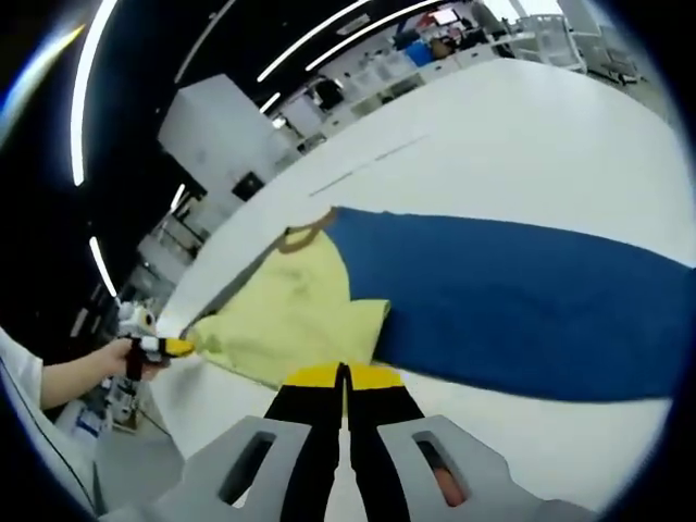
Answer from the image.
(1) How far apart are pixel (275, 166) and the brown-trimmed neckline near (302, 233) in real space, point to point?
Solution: 288 cm
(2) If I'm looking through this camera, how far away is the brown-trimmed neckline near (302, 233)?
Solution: 37 cm
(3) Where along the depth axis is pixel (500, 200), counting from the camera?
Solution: 16 cm
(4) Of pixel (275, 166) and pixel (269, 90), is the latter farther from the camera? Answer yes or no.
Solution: yes
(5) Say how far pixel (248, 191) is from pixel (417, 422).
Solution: 269 cm
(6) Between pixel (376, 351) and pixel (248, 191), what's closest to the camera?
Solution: pixel (376, 351)
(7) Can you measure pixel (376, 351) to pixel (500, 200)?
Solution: 16 cm
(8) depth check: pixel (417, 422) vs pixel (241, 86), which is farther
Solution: pixel (241, 86)
